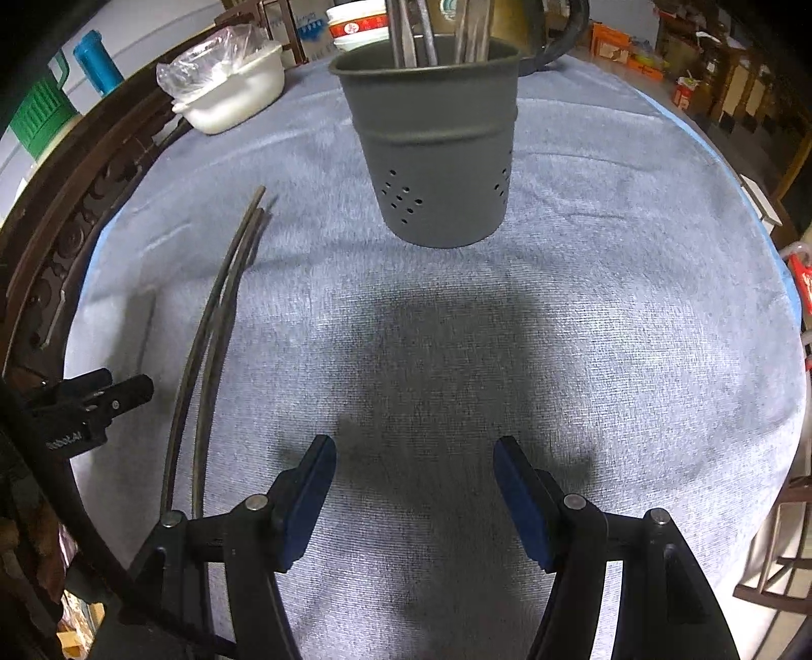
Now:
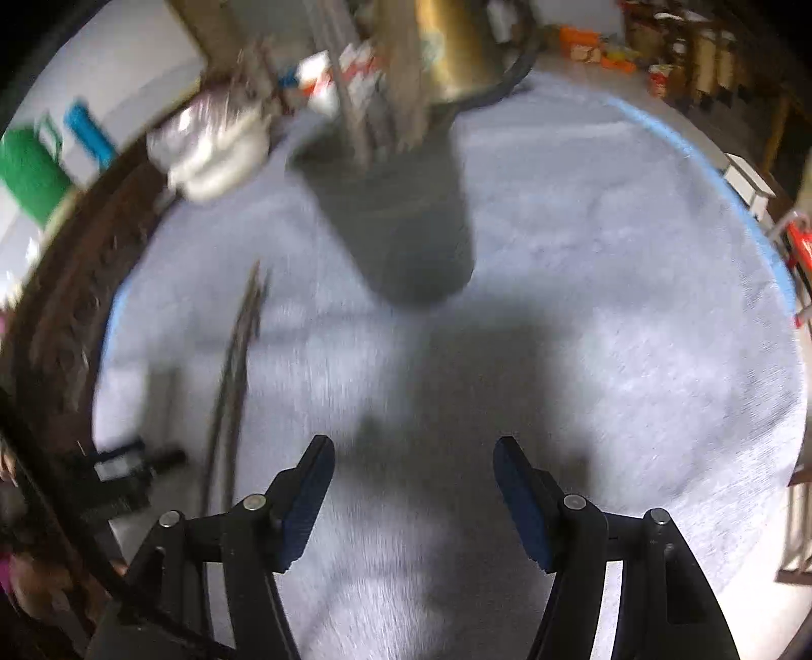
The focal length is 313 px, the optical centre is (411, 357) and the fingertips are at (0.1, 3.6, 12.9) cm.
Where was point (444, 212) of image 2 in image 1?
[496, 146]
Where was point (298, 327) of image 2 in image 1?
[302, 254]
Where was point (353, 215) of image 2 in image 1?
[388, 133]
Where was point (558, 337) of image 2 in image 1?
[589, 299]
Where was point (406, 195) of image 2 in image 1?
[455, 119]
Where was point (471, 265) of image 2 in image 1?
[502, 213]
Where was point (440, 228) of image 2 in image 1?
[485, 164]
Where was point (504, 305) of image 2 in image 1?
[537, 257]
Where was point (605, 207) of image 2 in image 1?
[634, 187]
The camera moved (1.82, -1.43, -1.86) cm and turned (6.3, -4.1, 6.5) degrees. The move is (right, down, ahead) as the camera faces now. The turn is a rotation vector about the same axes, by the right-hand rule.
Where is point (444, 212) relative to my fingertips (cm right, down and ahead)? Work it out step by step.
Same point in image 1: (496, 146)
Lens distortion: too large to triangulate
Estimated depth: about 12.9 cm
Right of the camera: about 1.5 cm
Down from the camera: about -6.5 cm
From the fingertips = (right, down, depth) - fingertips = (1.5, -6.5, 12.9) - (0.1, 3.6, 12.9) = (1.4, -10.1, 0.0) cm
Would the fingertips close on that exact spot? no
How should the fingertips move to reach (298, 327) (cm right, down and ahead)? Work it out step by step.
Same point in image 1: (302, 254)
Lens distortion: too large to triangulate
Estimated depth: about 20.3 cm
Right of the camera: about -7.7 cm
Down from the camera: about -2.1 cm
From the fingertips = (right, down, depth) - fingertips = (-7.7, -2.1, 20.3) - (0.1, 3.6, 12.9) = (-7.8, -5.7, 7.4) cm
Would the fingertips close on that exact spot? no
